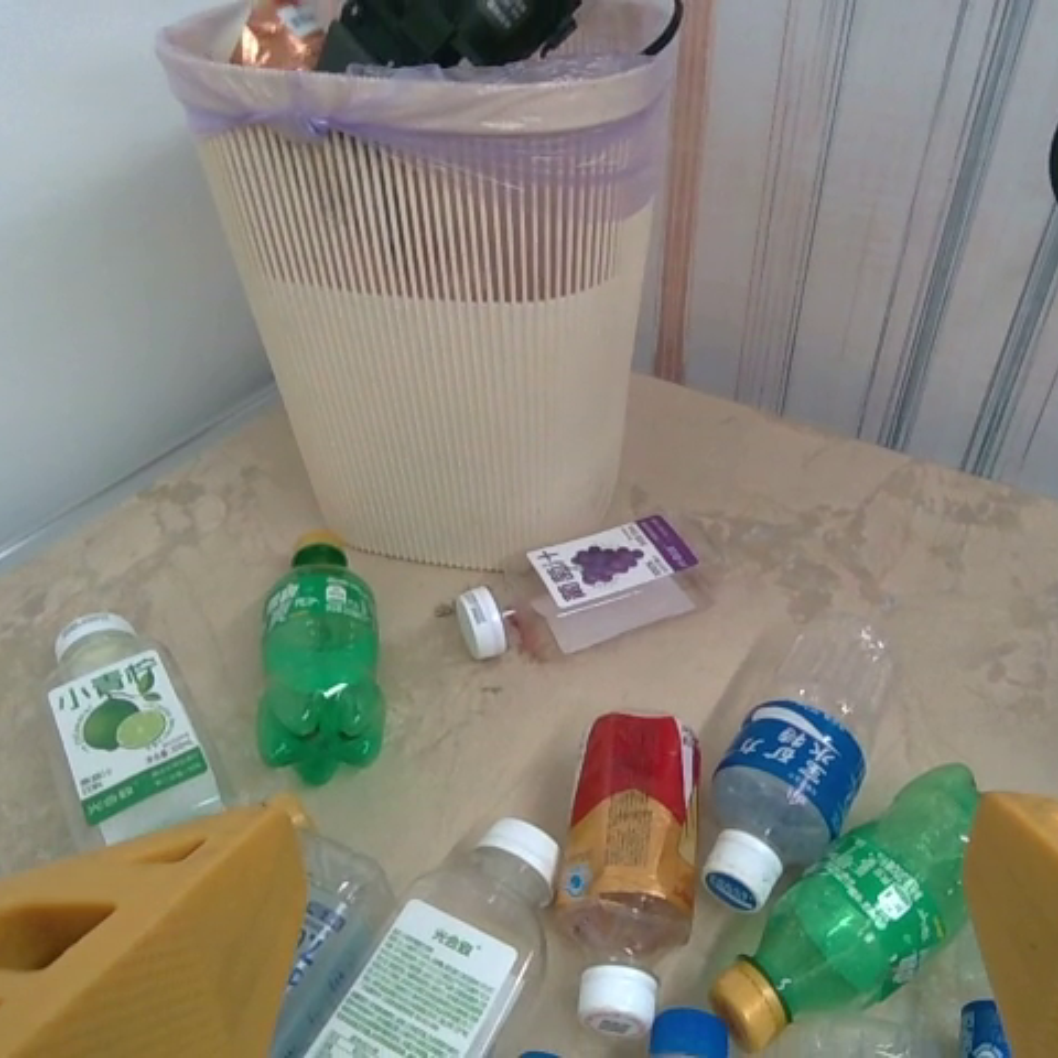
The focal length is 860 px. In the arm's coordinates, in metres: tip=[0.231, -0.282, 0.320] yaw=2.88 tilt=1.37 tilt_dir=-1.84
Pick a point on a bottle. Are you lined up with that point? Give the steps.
Bottle: at (851, 935)
Going straight down, the gripper lands: below the image
Error right in the image ~ 0.096 m
Error up in the image ~ 0.114 m
Image right, in the arm's axes = (cos(yaw), sin(yaw)) = (cos(2.88), sin(2.88)) = (-0.966, 0.259)
Image up, in the arm's axes = (-sin(yaw), cos(yaw)) = (-0.259, -0.966)
Move = error right * image right + error up * image up = 0.096 * (-0.966, 0.259) + 0.114 * (-0.259, -0.966) = (-0.122, -0.085) m
Goal = tip + move = (0.231, -0.282) + (-0.122, -0.085) = (0.109, -0.367) m
Distance to move = sqrt((-0.122)**2 + (-0.085)**2) = 0.149 m
Lined up (within 0.02 m)? 0.149 >= 0.02, so no
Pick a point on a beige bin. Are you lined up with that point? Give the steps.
Beige bin: at (439, 232)
Going straight down, the gripper lands: below the image
Error right in the image ~ -0.087 m
Error up in the image ~ 0.352 m
Image right, in the arm's axes = (cos(yaw), sin(yaw)) = (cos(2.88), sin(2.88)) = (-0.966, 0.259)
Image up, in the arm's axes = (-sin(yaw), cos(yaw)) = (-0.259, -0.966)
Move = error right * image right + error up * image up = -0.087 * (-0.966, 0.259) + 0.352 * (-0.259, -0.966) = (-0.007, -0.363) m
Goal = tip + move = (0.231, -0.282) + (-0.007, -0.363) = (0.224, -0.645) m
Distance to move = sqrt((-0.007)**2 + (-0.363)**2) = 0.363 m
Lined up (within 0.02 m)? 0.363 >= 0.02, so no
